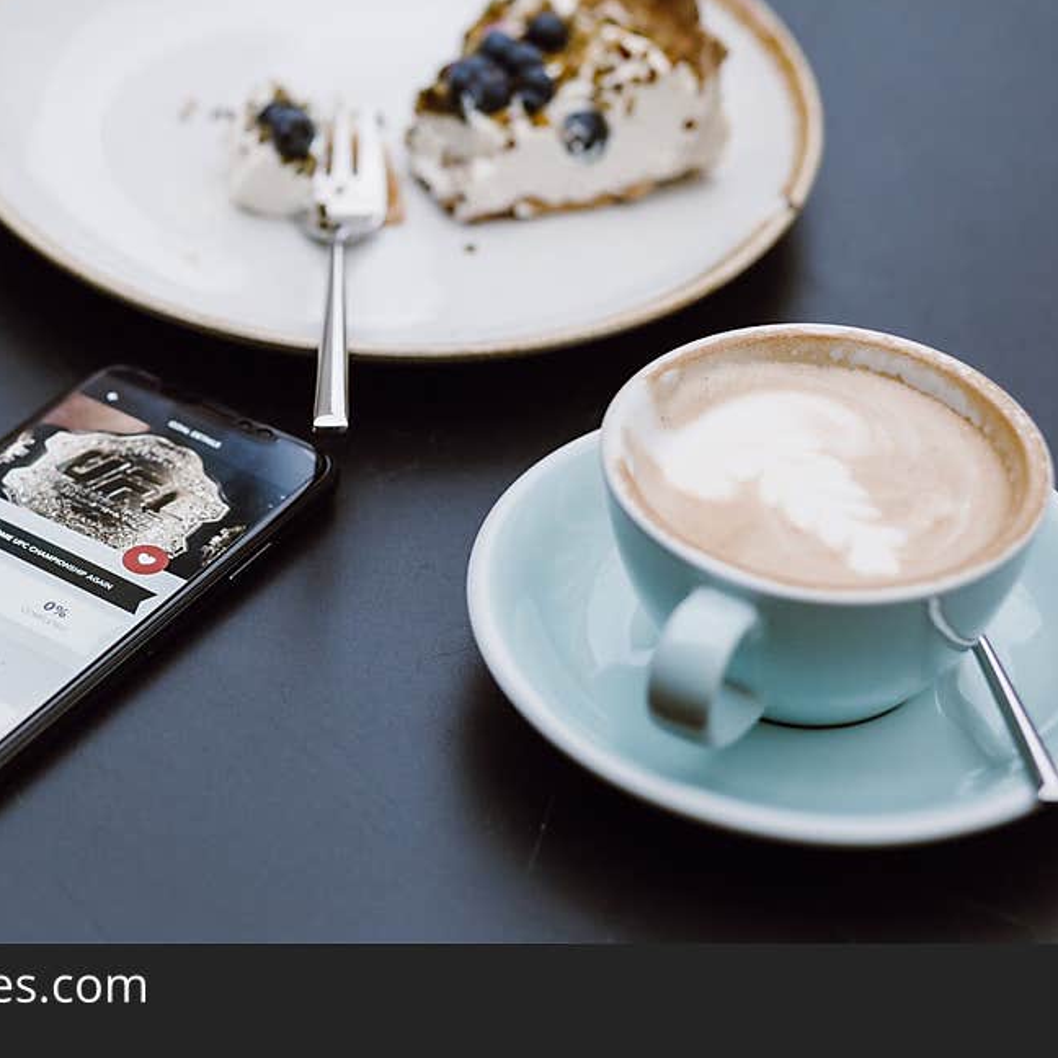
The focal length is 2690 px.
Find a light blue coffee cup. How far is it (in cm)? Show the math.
Pixel: (804, 626)
Opposite edges: (647, 691), (1022, 410)
Size in pixels = √((1022 - 647)² + (691 - 410)²) = 469 px
Actual size ≈ 9.7 cm
Distance from the camera = focal length × actual size / size in pixels = 2690 × 9.7 / 469 = 55.6 cm
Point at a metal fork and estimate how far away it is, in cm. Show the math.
Pixel: (342, 227)
Opposite edges: (325, 430), (358, 113)
Size in pixels = √((358 - 325)² + (430 - 113)²) = 319 px
Actual size ≈ 8.8 cm
Distance from the camera = focal length × actual size / size in pixels = 2690 × 8.8 / 319 = 74.2 cm
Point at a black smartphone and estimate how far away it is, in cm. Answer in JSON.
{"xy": [22, 583], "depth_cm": 62.0}
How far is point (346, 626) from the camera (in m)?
0.633
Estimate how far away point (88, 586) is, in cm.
61.9
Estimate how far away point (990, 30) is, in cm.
88.1
